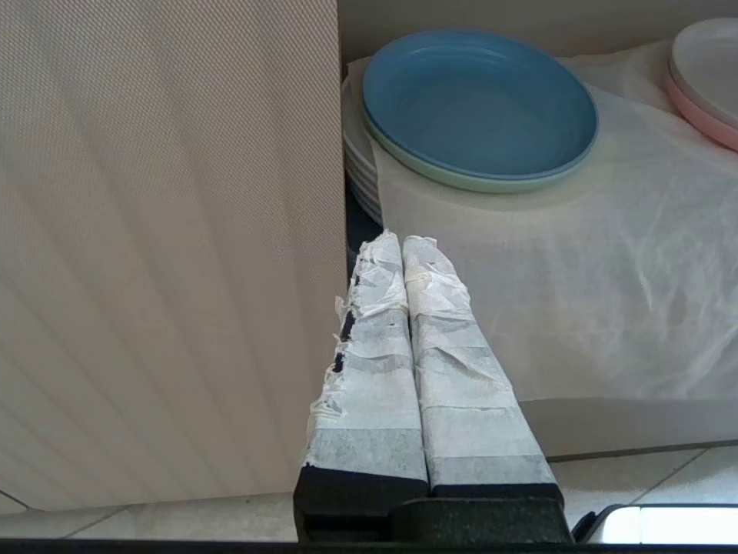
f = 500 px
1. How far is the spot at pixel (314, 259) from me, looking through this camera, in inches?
About 12.1 in
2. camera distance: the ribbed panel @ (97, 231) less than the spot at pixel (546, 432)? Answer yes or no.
Yes
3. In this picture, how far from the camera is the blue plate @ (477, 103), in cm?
About 43.5 cm
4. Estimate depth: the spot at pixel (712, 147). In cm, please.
About 41.0 cm
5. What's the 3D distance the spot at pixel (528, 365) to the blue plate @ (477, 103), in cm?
About 23.0 cm
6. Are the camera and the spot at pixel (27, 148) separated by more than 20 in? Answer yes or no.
No
